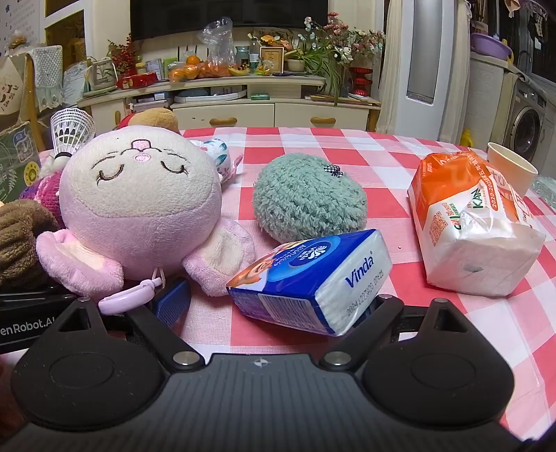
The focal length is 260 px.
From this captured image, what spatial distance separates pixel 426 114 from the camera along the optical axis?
0.987m

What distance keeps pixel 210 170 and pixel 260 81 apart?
1148 mm

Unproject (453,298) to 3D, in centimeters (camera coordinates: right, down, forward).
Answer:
(11.9, 4.6, 12.2)

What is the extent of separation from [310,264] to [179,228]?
0.058m

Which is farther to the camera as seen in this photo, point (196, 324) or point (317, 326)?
point (196, 324)

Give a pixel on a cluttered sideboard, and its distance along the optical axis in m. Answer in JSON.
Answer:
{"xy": [226, 87], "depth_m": 1.142}

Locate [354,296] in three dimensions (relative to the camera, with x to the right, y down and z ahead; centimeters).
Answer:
(3.3, 2.5, 8.4)

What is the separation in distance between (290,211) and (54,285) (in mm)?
124

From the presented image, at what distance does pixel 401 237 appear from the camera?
0.164 metres

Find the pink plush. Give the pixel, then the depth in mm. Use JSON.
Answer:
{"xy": [139, 205], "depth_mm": 102}

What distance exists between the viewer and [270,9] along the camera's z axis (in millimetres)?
999

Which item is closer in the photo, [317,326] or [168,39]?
[317,326]

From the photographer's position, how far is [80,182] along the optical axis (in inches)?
3.86

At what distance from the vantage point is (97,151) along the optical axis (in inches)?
4.12

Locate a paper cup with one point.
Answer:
[511,170]

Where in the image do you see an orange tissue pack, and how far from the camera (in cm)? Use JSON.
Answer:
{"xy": [473, 223], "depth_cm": 10.5}

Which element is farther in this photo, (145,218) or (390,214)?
(390,214)

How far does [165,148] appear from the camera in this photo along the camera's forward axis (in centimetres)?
11.9

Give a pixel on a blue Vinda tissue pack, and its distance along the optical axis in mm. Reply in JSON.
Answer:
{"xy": [313, 278], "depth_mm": 85}

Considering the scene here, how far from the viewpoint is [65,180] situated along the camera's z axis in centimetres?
10.2

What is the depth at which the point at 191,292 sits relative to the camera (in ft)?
0.438

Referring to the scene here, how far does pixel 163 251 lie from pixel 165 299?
0.021m

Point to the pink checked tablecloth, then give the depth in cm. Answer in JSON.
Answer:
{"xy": [348, 146], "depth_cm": 27.6}
